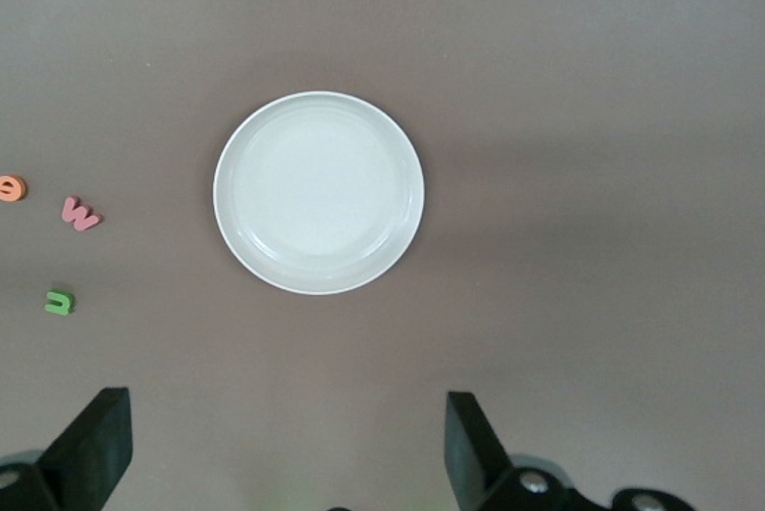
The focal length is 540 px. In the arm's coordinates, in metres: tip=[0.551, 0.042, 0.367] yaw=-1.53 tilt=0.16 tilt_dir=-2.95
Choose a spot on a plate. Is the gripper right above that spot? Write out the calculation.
Plate: pixel (317, 177)
Spot straight below the gripper: (304, 169)
Offset right in the image ≈ 0.012 m
Offset up in the image ≈ -0.009 m
Image right, in the arm's axes = (cos(yaw), sin(yaw)) = (cos(-1.53), sin(-1.53)) = (0.041, -0.999)
Image up, in the arm's axes = (-sin(yaw), cos(yaw)) = (0.999, 0.041)
Move = offset right · image right + offset up · image up = 0.012 · (0.041, -0.999) + (-0.009) · (0.999, 0.041) = (-0.008, -0.012) m
Target = tip + move = (0.551, 0.042) + (-0.008, -0.012) = (0.543, 0.030) m
Length of the move = √((-0.008)² + (-0.012)²) = 0.014 m
Lined up (within 0.02 m)? 0.014 < 0.02, so yes
